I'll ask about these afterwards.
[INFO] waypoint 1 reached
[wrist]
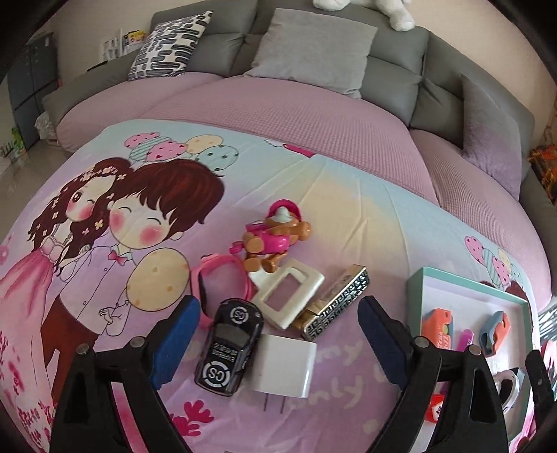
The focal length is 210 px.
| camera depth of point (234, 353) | 118 millimeters. |
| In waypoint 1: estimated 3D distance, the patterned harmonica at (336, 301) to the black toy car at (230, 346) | 90 millimeters. |
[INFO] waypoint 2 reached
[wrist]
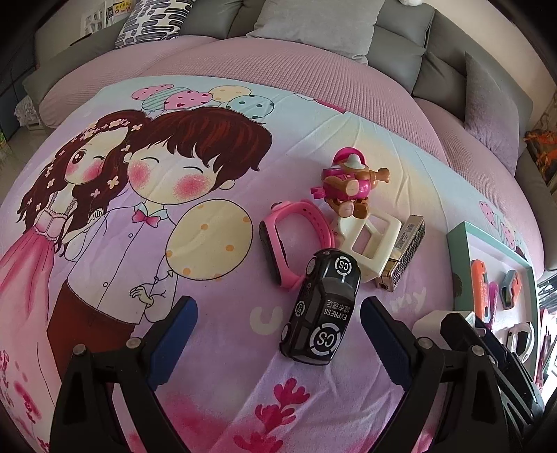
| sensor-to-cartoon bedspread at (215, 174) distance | 170 millimeters. |
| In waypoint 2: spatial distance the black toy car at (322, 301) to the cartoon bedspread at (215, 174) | 132 millimeters. |
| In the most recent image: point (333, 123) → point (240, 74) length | 214 millimeters. |
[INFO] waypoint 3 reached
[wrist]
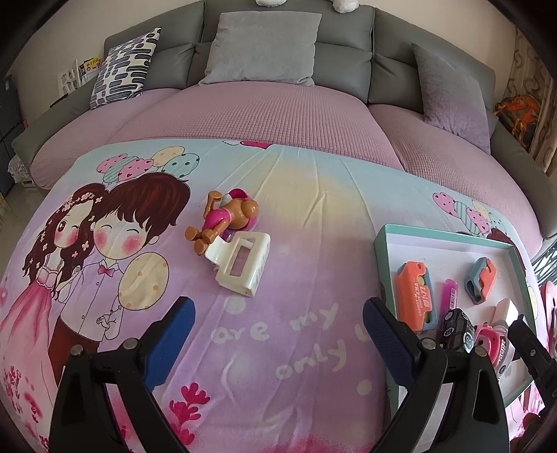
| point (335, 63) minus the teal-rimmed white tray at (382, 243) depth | 406 millimeters. |
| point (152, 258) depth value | 197 millimeters. |
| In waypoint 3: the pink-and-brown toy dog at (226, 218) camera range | 182 millimeters. |
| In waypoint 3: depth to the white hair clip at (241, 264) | 176 millimeters. |
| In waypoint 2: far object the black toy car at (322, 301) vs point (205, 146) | Point (205, 146). |
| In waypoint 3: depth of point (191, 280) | 187 millimeters. |
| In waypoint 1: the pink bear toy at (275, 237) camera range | 158 millimeters. |
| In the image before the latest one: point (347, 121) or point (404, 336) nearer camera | Point (404, 336). |
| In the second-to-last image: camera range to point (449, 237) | 187 millimeters. |
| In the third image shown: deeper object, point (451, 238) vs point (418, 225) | Point (418, 225). |
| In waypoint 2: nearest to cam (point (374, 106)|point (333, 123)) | Point (333, 123). |
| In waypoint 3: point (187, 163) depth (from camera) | 285 millimeters. |
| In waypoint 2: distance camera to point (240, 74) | 298 millimeters. |
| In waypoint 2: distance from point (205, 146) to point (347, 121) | 192 millimeters. |
